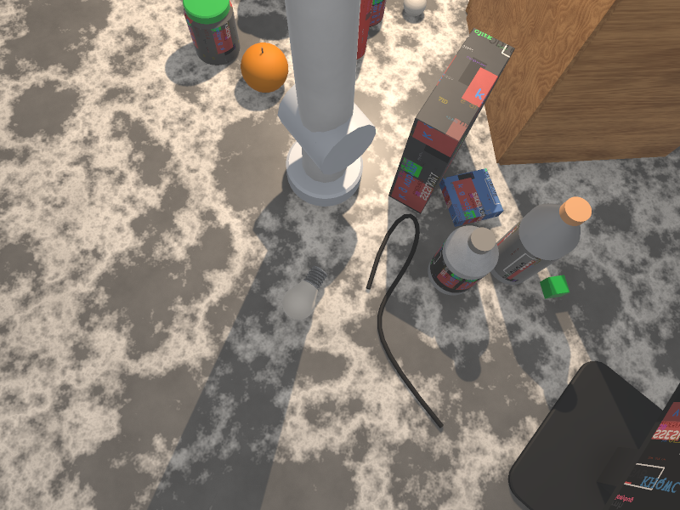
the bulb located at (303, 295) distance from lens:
64.3 centimetres.
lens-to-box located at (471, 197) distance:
72.5 centimetres.
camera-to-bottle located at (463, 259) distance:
59.8 centimetres.
